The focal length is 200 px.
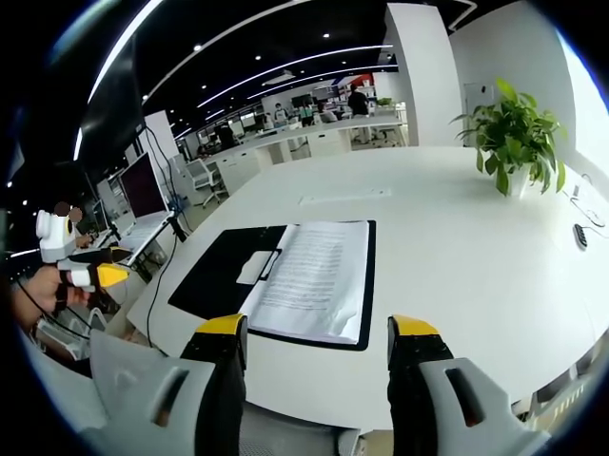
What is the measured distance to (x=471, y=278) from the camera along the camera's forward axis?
268mm

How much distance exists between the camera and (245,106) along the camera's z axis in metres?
4.998

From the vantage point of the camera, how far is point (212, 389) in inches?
1.73

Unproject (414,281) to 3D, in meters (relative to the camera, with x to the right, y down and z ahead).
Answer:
(0.176, 0.086, 0.309)

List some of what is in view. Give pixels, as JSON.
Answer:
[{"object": "leafy green potted plant", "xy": [515, 134]}]

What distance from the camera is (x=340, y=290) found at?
1.070ft

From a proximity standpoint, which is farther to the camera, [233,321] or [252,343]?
[252,343]

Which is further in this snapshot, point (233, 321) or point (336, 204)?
point (336, 204)

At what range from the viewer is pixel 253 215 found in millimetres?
687

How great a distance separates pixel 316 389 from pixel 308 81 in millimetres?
6856

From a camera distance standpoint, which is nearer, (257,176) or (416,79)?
(257,176)

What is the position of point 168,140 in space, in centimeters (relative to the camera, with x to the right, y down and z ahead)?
(-326.7, -209.9, 335.0)

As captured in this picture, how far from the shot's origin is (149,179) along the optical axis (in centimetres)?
50.9

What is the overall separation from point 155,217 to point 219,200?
2.788 m

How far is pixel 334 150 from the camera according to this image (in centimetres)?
235.4

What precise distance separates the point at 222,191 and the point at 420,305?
3457 millimetres

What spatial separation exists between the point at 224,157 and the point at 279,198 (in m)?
2.480

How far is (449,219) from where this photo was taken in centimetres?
41.0
